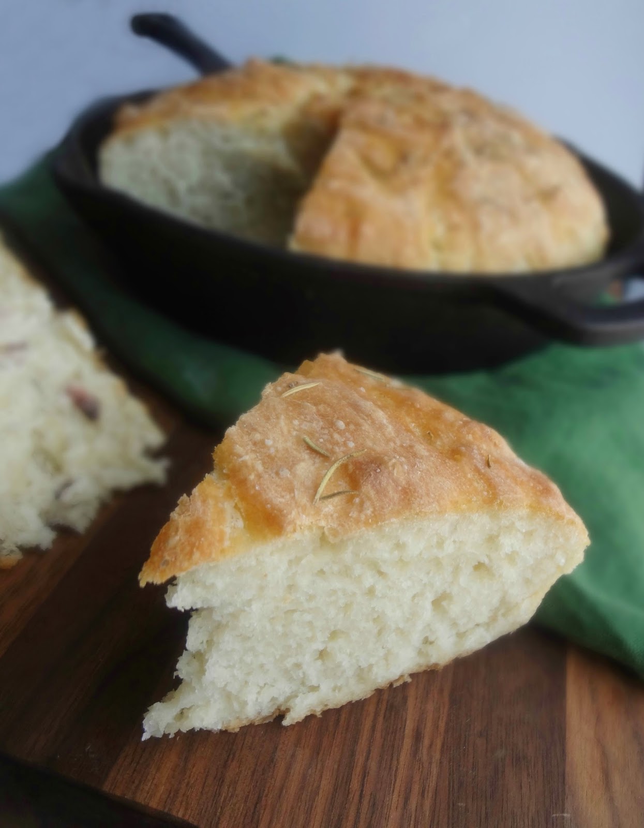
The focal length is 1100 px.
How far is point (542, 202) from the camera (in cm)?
43.3
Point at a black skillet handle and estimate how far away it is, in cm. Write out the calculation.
Location: (180, 41)
Edges: (134, 15), (228, 68)
Size in pixels = sqrt((228 - 134)^2 + (68 - 15)^2) = 108 px
Physical size: about 4.6 cm
Distance from the camera = focal length * physical size / size in pixels = 1100 * 4.6 / 108 = 46.9 cm
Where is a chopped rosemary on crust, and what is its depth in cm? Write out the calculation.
Location: (333, 471)
Edges: (313, 502), (361, 449)
Size in pixels = sqrt((361 - 313)^2 + (502 - 449)^2) = 72 px
Physical size: about 1.8 cm
Distance from the camera = focal length * physical size / size in pixels = 1100 * 1.8 / 72 = 27.5 cm
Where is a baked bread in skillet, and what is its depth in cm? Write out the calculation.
Location: (360, 172)
Edges: (111, 134), (600, 209)
Size in pixels = sqrt((600 - 111)^2 + (209 - 134)^2) = 495 px
Physical size: about 20.0 cm
Distance from the camera = focal length * physical size / size in pixels = 1100 * 20.0 / 495 = 44.4 cm
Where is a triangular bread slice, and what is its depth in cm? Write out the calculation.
Location: (349, 550)
Edges: (144, 722), (525, 463)
Size in pixels = sqrt((525 - 144)^2 + (722 - 463)^2) = 461 px
Physical size: about 11.9 cm
Distance from the camera = focal length * physical size / size in pixels = 1100 * 11.9 / 461 = 28.4 cm
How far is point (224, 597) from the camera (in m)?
0.269
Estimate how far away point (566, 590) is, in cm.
32.9
